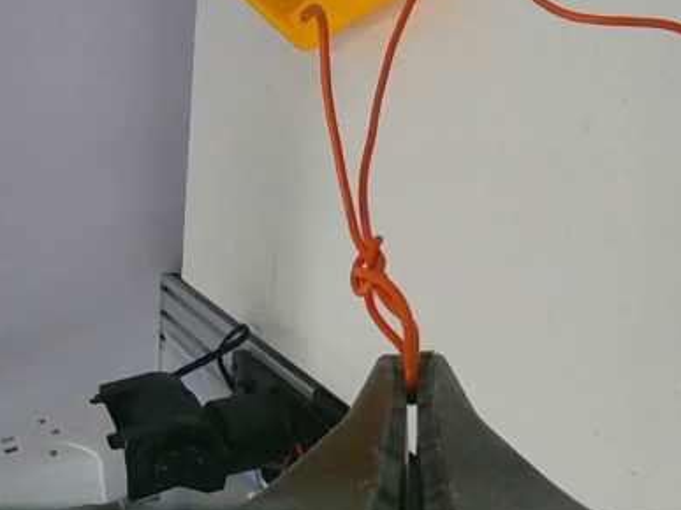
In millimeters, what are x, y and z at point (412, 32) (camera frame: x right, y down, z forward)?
(46, -140, 481)

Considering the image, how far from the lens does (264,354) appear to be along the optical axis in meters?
0.67

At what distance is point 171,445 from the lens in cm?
57.3

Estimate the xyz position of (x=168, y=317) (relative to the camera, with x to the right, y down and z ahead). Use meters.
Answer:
(-0.194, 0.072, 0.888)

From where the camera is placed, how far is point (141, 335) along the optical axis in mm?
904

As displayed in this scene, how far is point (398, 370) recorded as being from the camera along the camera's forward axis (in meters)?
0.13

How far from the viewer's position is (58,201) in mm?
814

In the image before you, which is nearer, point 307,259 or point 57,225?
point 307,259

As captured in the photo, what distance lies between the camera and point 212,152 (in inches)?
29.90

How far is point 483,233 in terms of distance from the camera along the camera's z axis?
1.421 ft

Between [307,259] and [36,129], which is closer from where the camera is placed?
[307,259]

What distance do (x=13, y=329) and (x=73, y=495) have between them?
0.34m

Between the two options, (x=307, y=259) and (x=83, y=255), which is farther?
(x=83, y=255)

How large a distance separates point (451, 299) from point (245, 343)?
0.968ft

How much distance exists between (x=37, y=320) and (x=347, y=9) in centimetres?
53.2

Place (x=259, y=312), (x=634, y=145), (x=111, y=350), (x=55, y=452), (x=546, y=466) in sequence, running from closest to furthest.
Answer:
(x=634, y=145) < (x=546, y=466) < (x=55, y=452) < (x=259, y=312) < (x=111, y=350)

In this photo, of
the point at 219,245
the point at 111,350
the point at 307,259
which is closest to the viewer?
the point at 307,259

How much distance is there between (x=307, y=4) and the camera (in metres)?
0.50

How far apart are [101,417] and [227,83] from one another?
0.32m

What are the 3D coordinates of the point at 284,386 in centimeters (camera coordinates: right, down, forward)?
(-4.5, 11.0, 64.0)

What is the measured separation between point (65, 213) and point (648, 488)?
2.167 feet

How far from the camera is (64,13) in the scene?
767 mm

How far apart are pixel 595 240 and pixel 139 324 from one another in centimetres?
64.8
